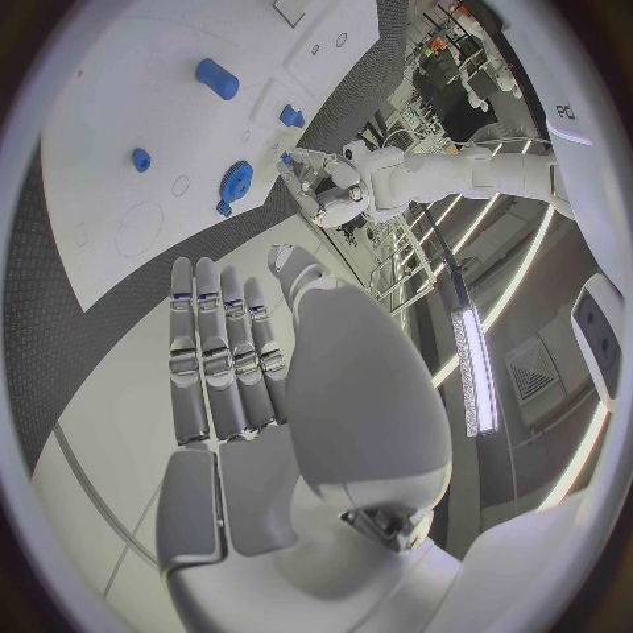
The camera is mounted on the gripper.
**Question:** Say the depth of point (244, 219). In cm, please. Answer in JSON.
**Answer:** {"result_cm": 39.6}

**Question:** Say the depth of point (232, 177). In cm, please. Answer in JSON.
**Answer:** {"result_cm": 22.3}

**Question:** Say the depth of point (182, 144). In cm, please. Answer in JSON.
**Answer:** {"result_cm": 12.2}

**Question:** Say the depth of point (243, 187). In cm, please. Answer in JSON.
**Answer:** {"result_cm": 25.3}

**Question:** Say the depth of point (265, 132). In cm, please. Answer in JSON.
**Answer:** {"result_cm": 21.1}

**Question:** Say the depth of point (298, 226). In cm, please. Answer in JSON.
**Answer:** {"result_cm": 128.1}

